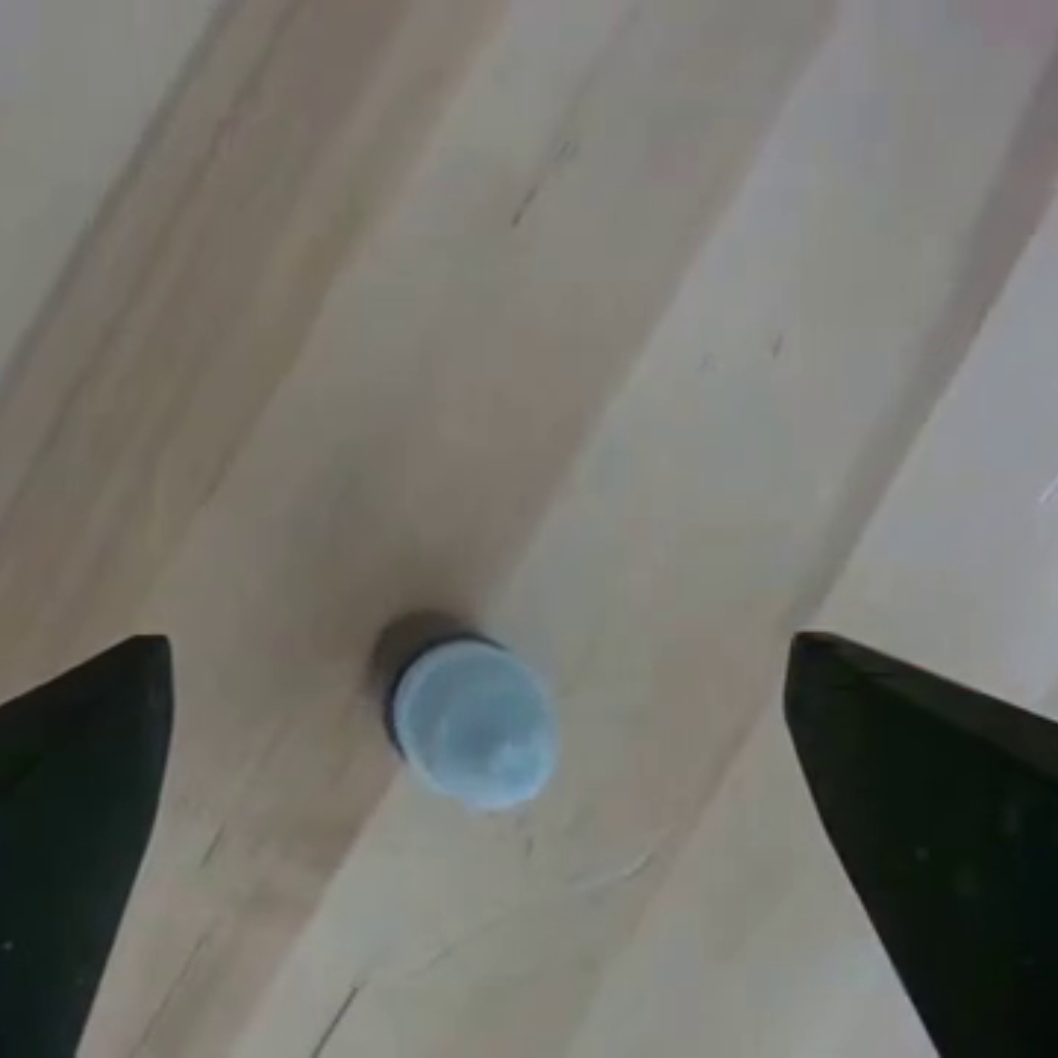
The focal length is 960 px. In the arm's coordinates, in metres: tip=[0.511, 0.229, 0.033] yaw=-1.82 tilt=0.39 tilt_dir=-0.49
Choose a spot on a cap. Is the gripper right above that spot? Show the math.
Cap: pixel (474, 721)
Where the gripper would land: (506, 688)
Gap right in the picture ≈ -0.004 m
Gap up in the picture ≈ -0.003 m
Picture right, in the arm's axes = (cos(yaw), sin(yaw)) = (cos(-1.82), sin(-1.82)) = (-0.247, -0.969)
Picture up, in the arm's axes = (-sin(yaw), cos(yaw)) = (0.969, -0.247)
Move = gap right × picture right + gap up × picture up = -0.004 × (-0.247, -0.969) + (-0.003) × (0.969, -0.247) = (-0.002, 0.005) m
Target = tip + move = (0.511, 0.229) + (-0.002, 0.005) = (0.509, 0.234) m
Length of the move = √((-0.002)² + 0.005²) = 0.005 m
Lined up (within 0.02 m)? 0.005 < 0.02, so yes
